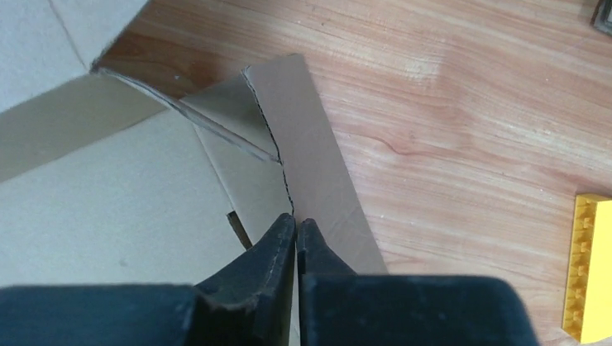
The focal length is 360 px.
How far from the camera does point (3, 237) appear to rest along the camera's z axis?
7.18 inches

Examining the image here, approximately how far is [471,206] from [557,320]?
10.9 centimetres

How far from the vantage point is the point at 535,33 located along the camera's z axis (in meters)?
0.190

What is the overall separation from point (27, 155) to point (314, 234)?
0.146m

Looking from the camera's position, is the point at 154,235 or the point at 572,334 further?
the point at 572,334

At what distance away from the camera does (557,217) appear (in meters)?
0.215

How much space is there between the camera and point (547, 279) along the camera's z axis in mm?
224

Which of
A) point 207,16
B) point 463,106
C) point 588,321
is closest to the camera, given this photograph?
point 207,16

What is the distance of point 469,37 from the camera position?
0.614 ft

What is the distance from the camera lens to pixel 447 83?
0.628 ft

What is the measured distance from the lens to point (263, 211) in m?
0.189

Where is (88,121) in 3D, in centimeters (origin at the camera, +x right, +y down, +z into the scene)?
(-10.1, -2.4, 16.6)

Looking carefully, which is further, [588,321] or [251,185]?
[588,321]

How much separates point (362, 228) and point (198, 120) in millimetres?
104

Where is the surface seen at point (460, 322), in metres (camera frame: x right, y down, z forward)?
(0.014, 0.014, 0.032)

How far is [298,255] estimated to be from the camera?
10.1 cm

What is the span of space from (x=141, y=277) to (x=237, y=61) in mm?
126

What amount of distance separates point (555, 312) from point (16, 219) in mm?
326

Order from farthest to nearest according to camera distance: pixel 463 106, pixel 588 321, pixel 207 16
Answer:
pixel 588 321
pixel 463 106
pixel 207 16

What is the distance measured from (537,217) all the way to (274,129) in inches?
6.92

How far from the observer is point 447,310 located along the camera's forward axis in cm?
3.2

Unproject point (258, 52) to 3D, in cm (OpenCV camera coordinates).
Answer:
(-2.4, -6.0, 17.9)

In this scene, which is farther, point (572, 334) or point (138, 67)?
point (572, 334)
